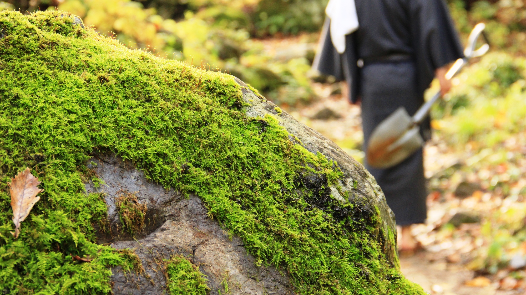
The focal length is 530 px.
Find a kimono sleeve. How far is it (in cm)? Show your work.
Pixel: (338, 61)
Edge pixels: (322, 29), (356, 99)
Size in the image = √((356 − 322)² + (99 − 29)²) = 78 px
Real size ≈ 39.5 cm
Depth = focal length × real size / size in the image = 530 × 39.5 / 78 = 268.4 cm
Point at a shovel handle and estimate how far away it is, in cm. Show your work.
Pixel: (456, 67)
Edge pixels: (414, 123), (485, 24)
Size in the image = √((485 − 414)² + (123 − 24)²) = 122 px
Real size ≈ 58.5 cm
Depth = focal length × real size / size in the image = 530 × 58.5 / 122 = 254.1 cm
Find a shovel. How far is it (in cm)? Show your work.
Pixel: (407, 126)
Edge pixels: (372, 166), (484, 24)
Size in the image = √((484 − 372)² + (166 − 24)²) = 181 px
Real size ≈ 81.2 cm
Depth = focal length × real size / size in the image = 530 × 81.2 / 181 = 237.8 cm
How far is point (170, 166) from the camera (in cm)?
111.5
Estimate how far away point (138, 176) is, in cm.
110.6
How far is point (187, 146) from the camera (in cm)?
113.9
